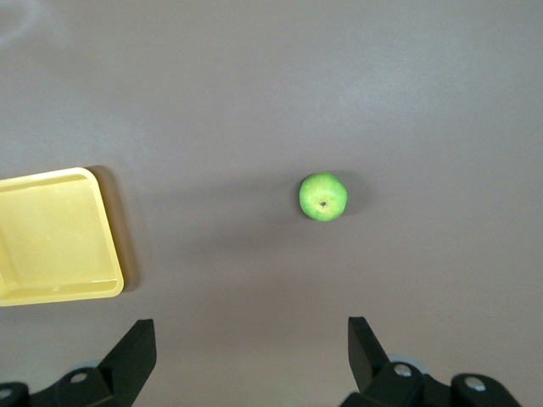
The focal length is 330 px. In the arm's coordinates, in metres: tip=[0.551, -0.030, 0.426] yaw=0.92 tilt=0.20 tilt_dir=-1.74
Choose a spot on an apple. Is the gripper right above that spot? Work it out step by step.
Apple: at (323, 194)
Where the gripper would land: (305, 195)
Gap right in the image ≈ 0.029 m
Gap up in the image ≈ 0.002 m
Image right, in the arm's axes = (cos(yaw), sin(yaw)) = (cos(0.92), sin(0.92)) = (0.606, 0.796)
Image up, in the arm's axes = (-sin(yaw), cos(yaw)) = (-0.796, 0.606)
Move = gap right × image right + gap up × image up = 0.029 × (0.606, 0.796) + 0.002 × (-0.796, 0.606) = (0.016, 0.024) m
Target = tip + move = (0.551, -0.030) + (0.016, 0.024) = (0.567, -0.006) m
Length of the move = √(0.016² + 0.024²) = 0.029 m
Lined up (within 0.02 m)? 0.029 ≥ 0.02, so no
